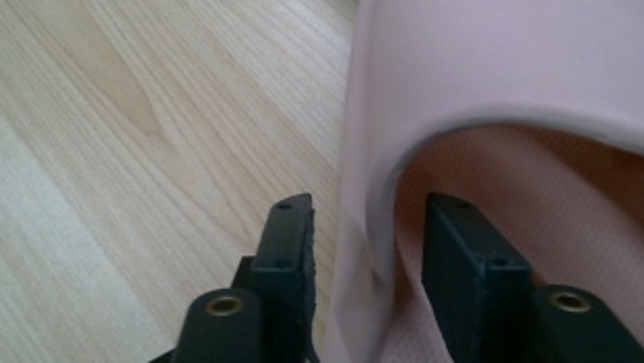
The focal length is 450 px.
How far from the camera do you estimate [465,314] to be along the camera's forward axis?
0.243 ft

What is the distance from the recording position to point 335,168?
155mm

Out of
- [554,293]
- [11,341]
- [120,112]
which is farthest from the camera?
[120,112]

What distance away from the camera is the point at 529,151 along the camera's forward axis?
138 millimetres

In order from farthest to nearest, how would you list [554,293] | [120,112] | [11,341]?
[120,112], [11,341], [554,293]

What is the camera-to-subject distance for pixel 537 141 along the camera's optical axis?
0.138 m

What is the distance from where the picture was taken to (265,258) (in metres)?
0.076

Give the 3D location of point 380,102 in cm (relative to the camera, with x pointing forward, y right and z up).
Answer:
(7.6, 1.0, 1.3)

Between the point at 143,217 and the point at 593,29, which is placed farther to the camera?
the point at 143,217

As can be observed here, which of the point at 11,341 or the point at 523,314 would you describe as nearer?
the point at 523,314

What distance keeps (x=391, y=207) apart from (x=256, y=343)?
2.9 centimetres

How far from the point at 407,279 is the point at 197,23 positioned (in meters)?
0.132

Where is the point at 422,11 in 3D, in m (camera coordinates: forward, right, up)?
(0.096, 0.021, 0.036)

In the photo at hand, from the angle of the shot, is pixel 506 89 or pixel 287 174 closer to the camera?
pixel 506 89

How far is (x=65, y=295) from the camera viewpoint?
0.147m

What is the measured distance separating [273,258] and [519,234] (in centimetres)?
7.9

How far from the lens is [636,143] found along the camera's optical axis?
0.067 m

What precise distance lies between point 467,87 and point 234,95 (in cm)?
10.9

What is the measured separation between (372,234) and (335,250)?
0.073 meters

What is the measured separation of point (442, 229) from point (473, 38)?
0.036 meters

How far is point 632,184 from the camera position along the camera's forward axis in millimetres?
127

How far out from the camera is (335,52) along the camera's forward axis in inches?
6.67

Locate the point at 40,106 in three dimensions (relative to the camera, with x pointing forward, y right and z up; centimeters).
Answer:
(16.9, -10.4, 2.8)
